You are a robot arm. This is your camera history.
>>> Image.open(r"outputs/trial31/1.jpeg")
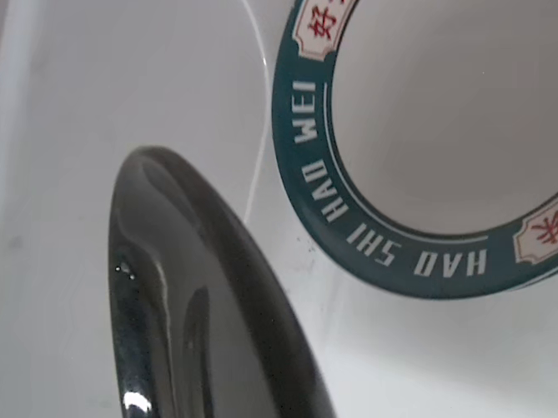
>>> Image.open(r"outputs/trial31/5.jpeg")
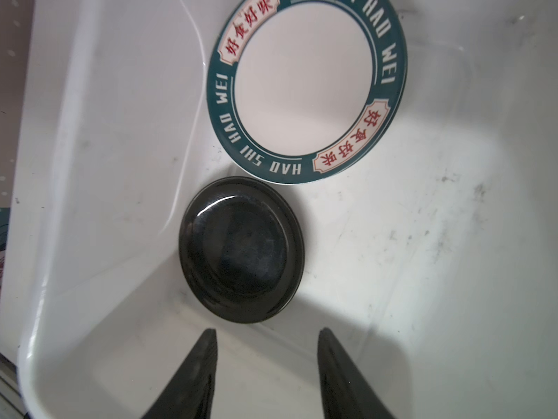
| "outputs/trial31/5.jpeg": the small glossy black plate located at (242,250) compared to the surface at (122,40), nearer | the surface at (122,40) |
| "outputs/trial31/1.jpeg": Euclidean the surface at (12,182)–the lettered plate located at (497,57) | 7.3in |
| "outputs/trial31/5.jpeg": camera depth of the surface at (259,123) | 9.3in |
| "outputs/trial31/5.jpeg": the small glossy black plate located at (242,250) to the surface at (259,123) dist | 5.1in |
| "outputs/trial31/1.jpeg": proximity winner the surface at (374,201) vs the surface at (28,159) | the surface at (28,159) |
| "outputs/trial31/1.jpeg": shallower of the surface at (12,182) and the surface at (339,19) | the surface at (12,182) |
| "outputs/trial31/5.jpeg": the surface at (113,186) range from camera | 7.3in |
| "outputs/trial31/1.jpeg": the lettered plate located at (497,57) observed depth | 9.1in |
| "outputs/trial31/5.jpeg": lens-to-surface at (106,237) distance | 7.6in |
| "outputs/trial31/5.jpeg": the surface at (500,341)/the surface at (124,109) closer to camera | the surface at (124,109) |
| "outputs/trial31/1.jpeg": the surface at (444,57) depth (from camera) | 9.7in |
